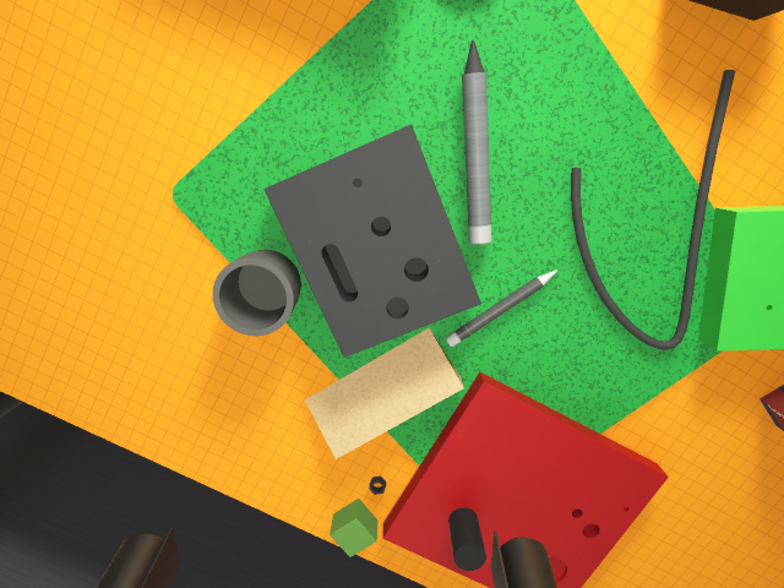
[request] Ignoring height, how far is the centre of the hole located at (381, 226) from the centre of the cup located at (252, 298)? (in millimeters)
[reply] About 100 mm.
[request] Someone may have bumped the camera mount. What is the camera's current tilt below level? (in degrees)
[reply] About 74 degrees.
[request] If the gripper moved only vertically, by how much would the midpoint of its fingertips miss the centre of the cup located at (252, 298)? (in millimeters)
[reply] About 84 mm.
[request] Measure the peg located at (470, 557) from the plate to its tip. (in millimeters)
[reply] About 41 mm.
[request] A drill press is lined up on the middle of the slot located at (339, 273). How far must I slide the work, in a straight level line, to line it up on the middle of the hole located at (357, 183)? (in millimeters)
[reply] About 62 mm.
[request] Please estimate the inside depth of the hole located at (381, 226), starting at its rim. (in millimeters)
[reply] About 24 mm.
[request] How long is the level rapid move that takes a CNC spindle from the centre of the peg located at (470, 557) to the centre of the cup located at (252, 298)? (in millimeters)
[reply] About 249 mm.
